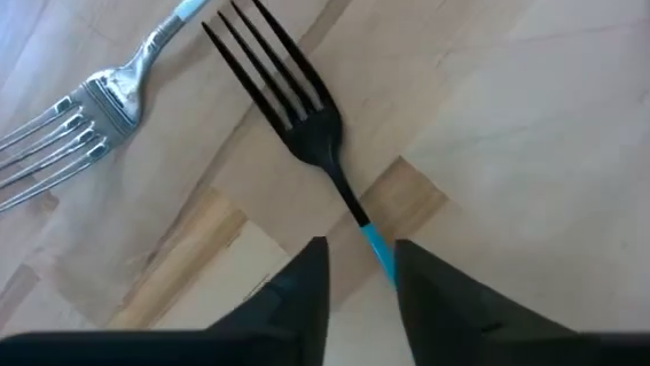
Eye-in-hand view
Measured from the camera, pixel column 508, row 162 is 0.119 meters away.
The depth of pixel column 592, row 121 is 0.113 meters.
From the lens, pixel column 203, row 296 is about 0.146 meters away.
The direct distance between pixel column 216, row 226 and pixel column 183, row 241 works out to 0.015 meters.
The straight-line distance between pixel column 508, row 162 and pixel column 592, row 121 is 0.027 meters.
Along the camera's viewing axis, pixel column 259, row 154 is 0.133 meters out.
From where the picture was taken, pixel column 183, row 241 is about 0.144 meters away.
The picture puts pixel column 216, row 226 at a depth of 0.141 meters.
